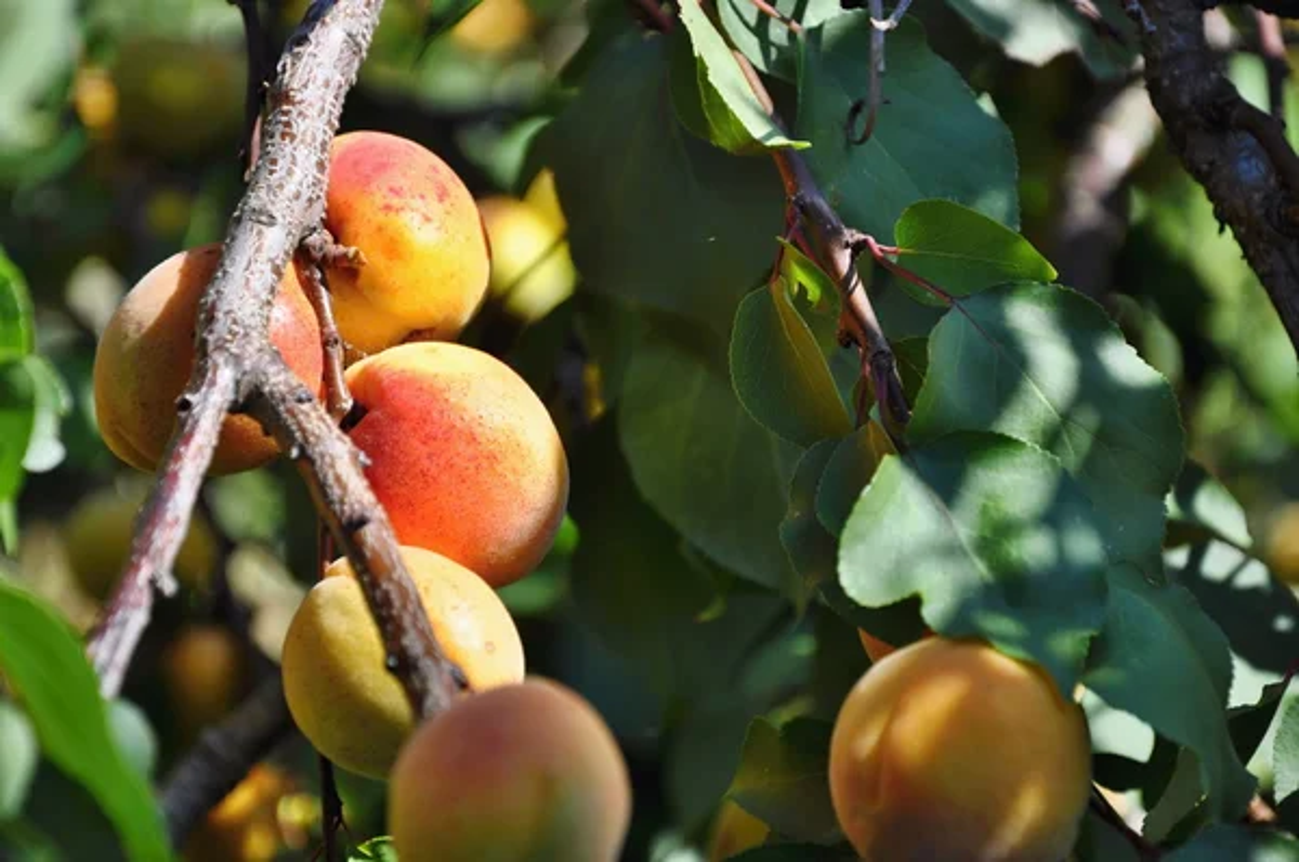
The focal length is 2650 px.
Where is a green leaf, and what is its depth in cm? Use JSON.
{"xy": [659, 193], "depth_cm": 62.7}
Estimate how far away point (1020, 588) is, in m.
0.457
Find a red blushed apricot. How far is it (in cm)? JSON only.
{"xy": [462, 455], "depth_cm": 49.5}
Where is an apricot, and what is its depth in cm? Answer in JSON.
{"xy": [356, 657], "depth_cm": 44.6}
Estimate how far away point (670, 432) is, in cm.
65.1
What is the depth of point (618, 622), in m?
0.696
